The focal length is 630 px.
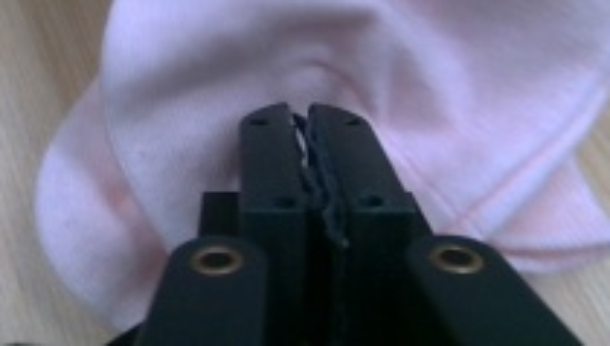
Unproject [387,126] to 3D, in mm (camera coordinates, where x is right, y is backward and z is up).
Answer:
(12, -98, 7)

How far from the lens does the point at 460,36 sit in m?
0.092

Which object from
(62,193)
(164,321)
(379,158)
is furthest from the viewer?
(62,193)

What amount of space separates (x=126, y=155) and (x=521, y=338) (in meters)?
0.056

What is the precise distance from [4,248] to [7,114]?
1.00 inches

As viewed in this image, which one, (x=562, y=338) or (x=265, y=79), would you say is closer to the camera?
(x=562, y=338)

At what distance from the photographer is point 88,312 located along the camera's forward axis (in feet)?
0.333

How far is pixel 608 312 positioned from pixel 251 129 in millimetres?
83

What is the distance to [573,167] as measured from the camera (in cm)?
12.8

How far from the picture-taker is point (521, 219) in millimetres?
111

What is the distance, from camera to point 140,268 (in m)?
0.094

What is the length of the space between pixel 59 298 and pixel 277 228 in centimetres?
5.8

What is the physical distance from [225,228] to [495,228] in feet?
0.154

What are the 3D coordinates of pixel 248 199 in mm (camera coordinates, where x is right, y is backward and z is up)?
(-6, -68, -3)

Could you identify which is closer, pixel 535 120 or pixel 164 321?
pixel 164 321

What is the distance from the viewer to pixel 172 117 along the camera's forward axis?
8.8 centimetres

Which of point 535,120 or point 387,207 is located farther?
point 535,120

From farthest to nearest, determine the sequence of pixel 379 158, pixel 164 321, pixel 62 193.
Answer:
1. pixel 62 193
2. pixel 379 158
3. pixel 164 321

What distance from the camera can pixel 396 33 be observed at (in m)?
0.090

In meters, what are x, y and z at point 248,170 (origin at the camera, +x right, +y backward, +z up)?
(-0.007, -0.074, 0.000)

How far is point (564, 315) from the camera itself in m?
0.120

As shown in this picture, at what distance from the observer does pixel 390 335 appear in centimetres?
6.9

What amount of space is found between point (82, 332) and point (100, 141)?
0.102 feet
